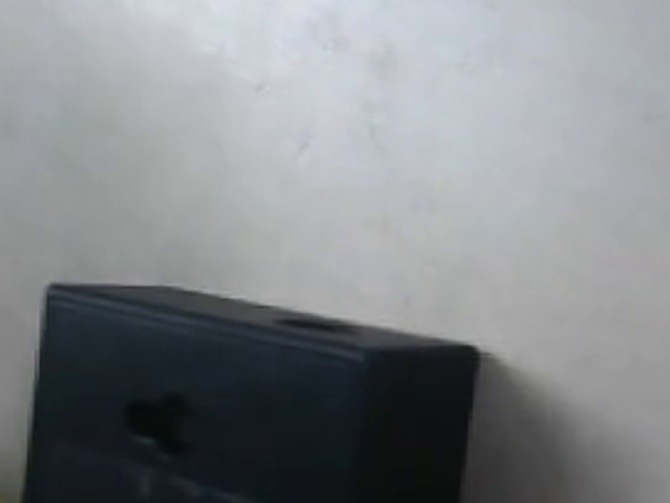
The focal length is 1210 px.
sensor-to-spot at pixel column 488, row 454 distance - 15 cm.
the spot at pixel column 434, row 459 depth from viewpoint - 14 cm.
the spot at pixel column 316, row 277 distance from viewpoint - 16 cm.
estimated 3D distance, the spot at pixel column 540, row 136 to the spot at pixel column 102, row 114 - 8 cm.
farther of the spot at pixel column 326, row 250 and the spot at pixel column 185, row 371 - The spot at pixel column 326, row 250.
